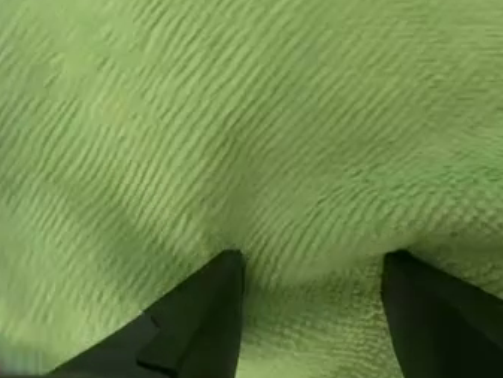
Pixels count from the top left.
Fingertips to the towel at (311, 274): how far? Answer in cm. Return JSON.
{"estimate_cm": 0.7}
